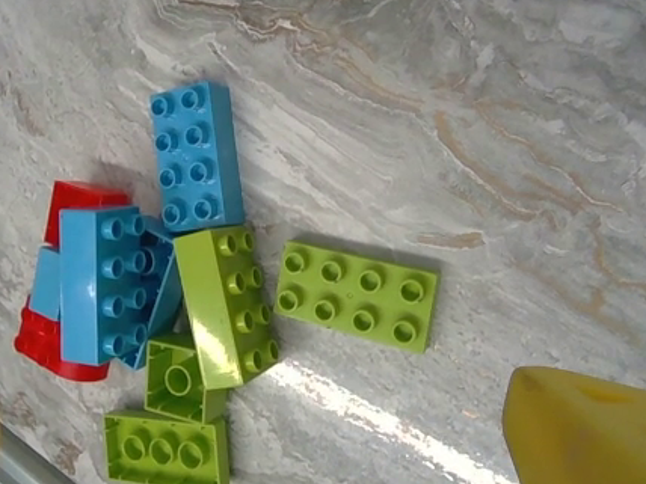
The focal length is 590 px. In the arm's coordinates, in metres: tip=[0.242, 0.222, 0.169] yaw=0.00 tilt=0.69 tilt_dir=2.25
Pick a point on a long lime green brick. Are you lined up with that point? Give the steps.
Long lime green brick: pixel (373, 300)
Spot straight below the gripper: (427, 295)
Gap right in the picture ≈ -0.021 m
Gap up in the picture ≈ -0.002 m
Picture right, in the arm's axes = (cos(yaw), sin(yaw)) = (cos(0.00), sin(0.00)) = (1.000, 0.000)
Picture up, in the arm's axes = (-sin(yaw), cos(yaw)) = (0.000, 1.000)
Move = gap right × picture right + gap up × picture up = -0.021 × (1.000, 0.000) + (-0.002) × (0.000, 1.000) = (-0.021, -0.002) m
Target = tip + move = (0.242, 0.222) + (-0.021, -0.002) = (0.221, 0.220) m
Distance to move = √((-0.021)² + (-0.002)²) = 0.021 m
Lined up (within 0.02 m)? 0.021 ≥ 0.02, so no
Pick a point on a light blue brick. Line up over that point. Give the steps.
Light blue brick: pixel (199, 180)
Spot straight below the gripper: (427, 295)
Gap right in the picture ≈ -0.091 m
Gap up in the picture ≈ 0.048 m
Picture right, in the arm's axes = (cos(yaw), sin(yaw)) = (cos(0.00), sin(0.00)) = (1.000, 0.000)
Picture up, in the arm's axes = (-sin(yaw), cos(yaw)) = (0.000, 1.000)
Move = gap right × picture right + gap up × picture up = -0.091 × (1.000, 0.000) + 0.048 × (0.000, 1.000) = (-0.091, 0.048) m
Target = tip + move = (0.242, 0.222) + (-0.091, 0.048) = (0.151, 0.270) m
Distance to move = √((-0.091)² + 0.048²) = 0.103 m
Already lined up (within 0.02 m)? 0.103 ≥ 0.02, so no
